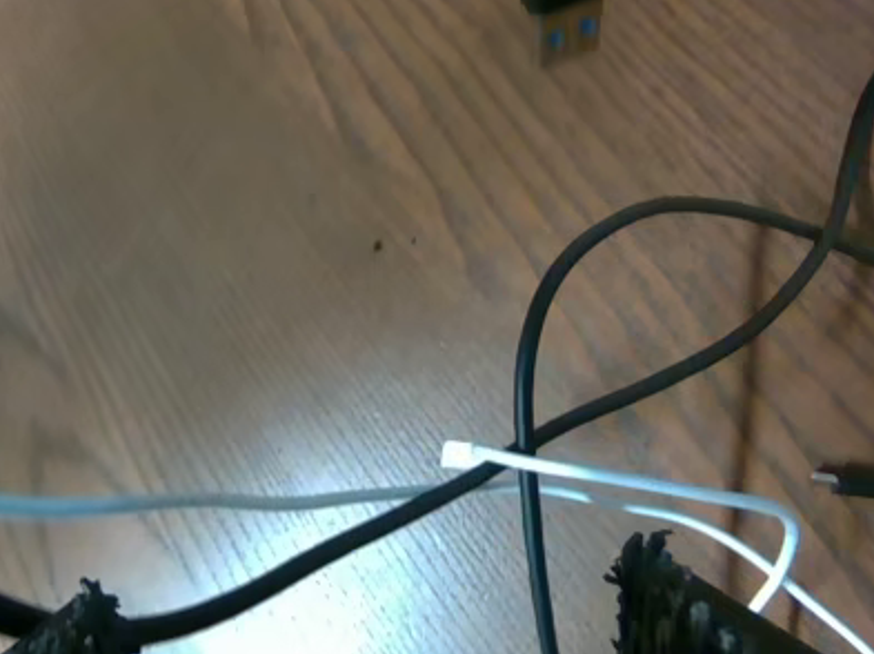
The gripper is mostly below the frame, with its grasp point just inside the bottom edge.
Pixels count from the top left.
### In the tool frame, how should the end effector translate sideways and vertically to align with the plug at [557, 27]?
right by 8.1 cm, up by 7.9 cm

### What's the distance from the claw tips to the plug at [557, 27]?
26.3 cm

